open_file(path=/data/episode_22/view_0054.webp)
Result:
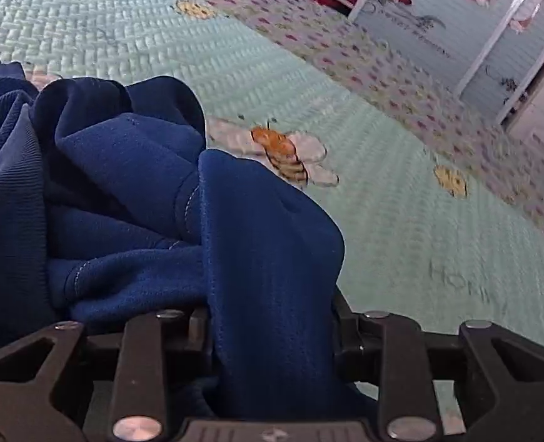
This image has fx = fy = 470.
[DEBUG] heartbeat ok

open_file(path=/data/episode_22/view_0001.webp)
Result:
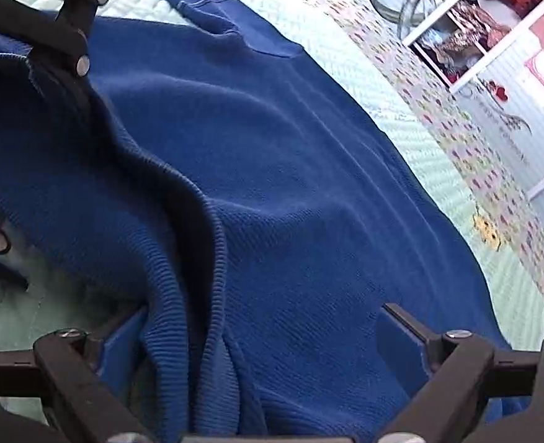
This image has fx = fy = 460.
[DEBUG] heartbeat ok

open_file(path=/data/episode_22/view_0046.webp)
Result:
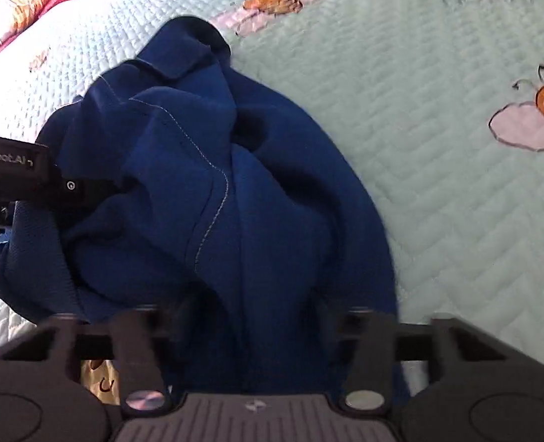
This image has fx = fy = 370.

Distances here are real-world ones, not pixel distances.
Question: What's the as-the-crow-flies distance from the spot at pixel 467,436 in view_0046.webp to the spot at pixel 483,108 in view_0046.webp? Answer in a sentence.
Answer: The vector from the spot at pixel 467,436 in view_0046.webp to the spot at pixel 483,108 in view_0046.webp has a length of 243 mm.

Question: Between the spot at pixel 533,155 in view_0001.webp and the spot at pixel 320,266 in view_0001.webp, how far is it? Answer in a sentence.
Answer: Measured in 3D, the distance from the spot at pixel 320,266 in view_0001.webp to the spot at pixel 533,155 in view_0001.webp is 2208 mm.

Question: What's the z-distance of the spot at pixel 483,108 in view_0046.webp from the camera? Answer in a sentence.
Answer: The spot at pixel 483,108 in view_0046.webp sits 225 mm from the camera.

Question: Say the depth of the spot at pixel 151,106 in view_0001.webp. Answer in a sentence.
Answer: In camera coordinates, the spot at pixel 151,106 in view_0001.webp has a depth of 279 mm.

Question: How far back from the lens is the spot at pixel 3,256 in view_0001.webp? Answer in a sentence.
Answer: Along the camera's viewing axis, the spot at pixel 3,256 in view_0001.webp is 164 mm out.

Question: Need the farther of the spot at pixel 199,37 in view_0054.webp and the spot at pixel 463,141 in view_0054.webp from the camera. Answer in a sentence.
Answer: Of the spot at pixel 199,37 in view_0054.webp and the spot at pixel 463,141 in view_0054.webp, the more distant from the viewpoint is the spot at pixel 463,141 in view_0054.webp.

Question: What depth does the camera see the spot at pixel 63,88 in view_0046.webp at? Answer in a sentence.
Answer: The distance from the camera to the spot at pixel 63,88 in view_0046.webp is 484 mm.

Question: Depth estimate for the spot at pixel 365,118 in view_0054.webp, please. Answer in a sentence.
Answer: The camera sees the spot at pixel 365,118 in view_0054.webp at a depth of 784 mm.

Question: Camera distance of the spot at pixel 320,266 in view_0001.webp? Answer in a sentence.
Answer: In camera coordinates, the spot at pixel 320,266 in view_0001.webp has a depth of 302 mm.

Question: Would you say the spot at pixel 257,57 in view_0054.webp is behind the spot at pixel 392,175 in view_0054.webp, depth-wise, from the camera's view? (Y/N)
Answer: Y

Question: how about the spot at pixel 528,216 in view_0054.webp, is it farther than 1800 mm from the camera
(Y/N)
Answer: N

